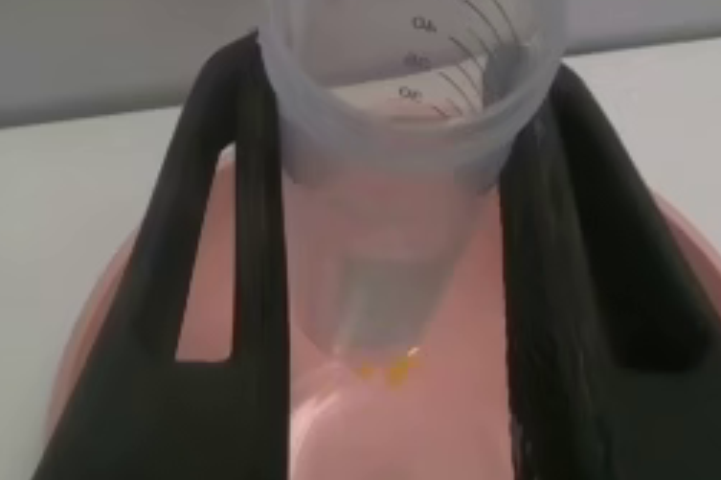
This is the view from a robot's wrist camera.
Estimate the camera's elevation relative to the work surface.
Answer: around 0.262m
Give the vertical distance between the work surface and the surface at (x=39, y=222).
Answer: around 0.000m
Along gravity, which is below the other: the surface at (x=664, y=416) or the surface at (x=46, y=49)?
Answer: the surface at (x=46, y=49)
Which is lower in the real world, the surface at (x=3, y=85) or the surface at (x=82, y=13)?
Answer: the surface at (x=3, y=85)
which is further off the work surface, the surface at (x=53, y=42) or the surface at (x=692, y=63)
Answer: the surface at (x=53, y=42)
